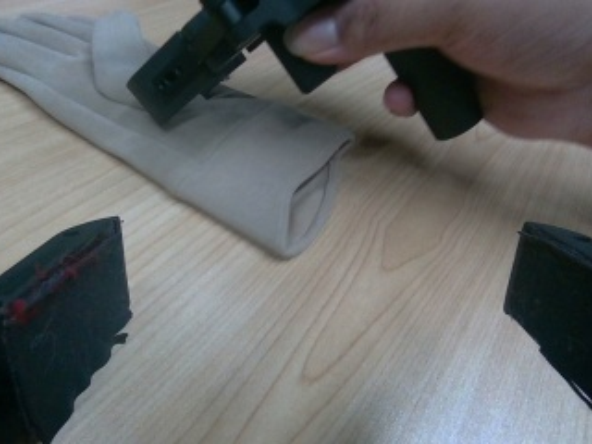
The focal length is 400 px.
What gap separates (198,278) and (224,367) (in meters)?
0.037

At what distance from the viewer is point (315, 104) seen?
24.9 centimetres

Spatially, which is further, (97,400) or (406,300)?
(406,300)

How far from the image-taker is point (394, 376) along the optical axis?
0.443ft

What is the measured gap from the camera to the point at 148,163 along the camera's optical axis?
18.6cm

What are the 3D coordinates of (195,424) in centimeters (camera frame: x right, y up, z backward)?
(-3.0, -6.0, -11.6)

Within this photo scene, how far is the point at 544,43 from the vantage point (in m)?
0.134

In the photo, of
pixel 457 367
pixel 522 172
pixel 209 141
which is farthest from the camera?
pixel 522 172

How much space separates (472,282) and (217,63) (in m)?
0.137

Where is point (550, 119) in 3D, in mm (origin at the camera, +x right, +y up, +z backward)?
(98, 40, -158)

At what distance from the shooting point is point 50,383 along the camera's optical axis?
64 millimetres

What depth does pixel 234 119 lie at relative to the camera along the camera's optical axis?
20.1 cm

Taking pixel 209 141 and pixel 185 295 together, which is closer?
pixel 185 295

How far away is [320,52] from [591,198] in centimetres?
17.0

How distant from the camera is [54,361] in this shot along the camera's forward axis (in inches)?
2.53

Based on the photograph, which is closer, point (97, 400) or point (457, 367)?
point (97, 400)

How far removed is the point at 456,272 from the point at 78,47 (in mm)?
234

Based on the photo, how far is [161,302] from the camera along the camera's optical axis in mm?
142

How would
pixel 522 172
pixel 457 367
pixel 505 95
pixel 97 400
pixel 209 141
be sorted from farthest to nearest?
1. pixel 522 172
2. pixel 209 141
3. pixel 505 95
4. pixel 457 367
5. pixel 97 400

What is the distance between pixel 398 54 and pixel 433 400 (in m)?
0.136

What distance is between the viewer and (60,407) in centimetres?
6.6

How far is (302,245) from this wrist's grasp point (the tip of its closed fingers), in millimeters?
55

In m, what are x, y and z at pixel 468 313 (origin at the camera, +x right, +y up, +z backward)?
(0.066, -0.035, -0.157)

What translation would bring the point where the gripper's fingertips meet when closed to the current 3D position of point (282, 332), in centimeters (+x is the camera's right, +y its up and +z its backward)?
(-1.0, -3.1, -2.7)

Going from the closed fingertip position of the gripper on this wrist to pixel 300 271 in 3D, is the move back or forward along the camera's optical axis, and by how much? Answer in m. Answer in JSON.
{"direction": "forward", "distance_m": 0.046}

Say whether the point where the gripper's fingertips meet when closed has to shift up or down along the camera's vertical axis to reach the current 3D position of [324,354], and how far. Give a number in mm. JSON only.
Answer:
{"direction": "down", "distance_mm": 38}

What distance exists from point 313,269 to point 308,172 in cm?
4.7
